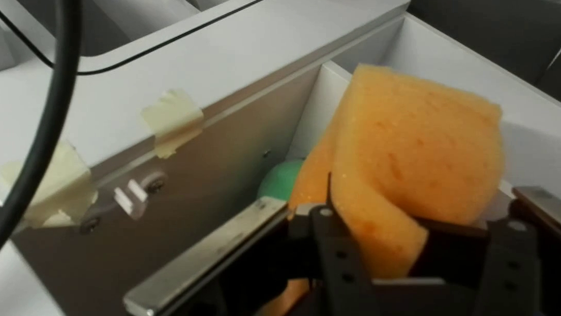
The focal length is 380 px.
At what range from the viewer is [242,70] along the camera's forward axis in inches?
7.53

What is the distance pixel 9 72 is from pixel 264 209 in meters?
0.115

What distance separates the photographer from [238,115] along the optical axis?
19.0 cm

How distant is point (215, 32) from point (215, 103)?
54 mm

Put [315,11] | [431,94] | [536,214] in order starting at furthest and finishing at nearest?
1. [315,11]
2. [431,94]
3. [536,214]

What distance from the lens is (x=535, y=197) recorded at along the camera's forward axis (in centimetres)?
12.3

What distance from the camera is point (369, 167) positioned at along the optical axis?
122mm

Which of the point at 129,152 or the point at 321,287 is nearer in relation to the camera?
the point at 321,287

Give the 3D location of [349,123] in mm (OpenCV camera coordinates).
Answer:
(24, -12, 132)

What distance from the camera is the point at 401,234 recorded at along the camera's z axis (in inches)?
4.21

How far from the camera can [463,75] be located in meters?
0.294

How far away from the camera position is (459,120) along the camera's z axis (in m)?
0.131

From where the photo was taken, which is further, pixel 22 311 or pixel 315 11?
pixel 315 11

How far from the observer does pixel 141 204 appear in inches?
5.89

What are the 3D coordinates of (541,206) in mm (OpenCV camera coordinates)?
(80, 15, 117)

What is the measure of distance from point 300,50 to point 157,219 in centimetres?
12.1

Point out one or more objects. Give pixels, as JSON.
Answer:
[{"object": "cable", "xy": [66, 49]}]

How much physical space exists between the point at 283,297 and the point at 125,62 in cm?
12.3
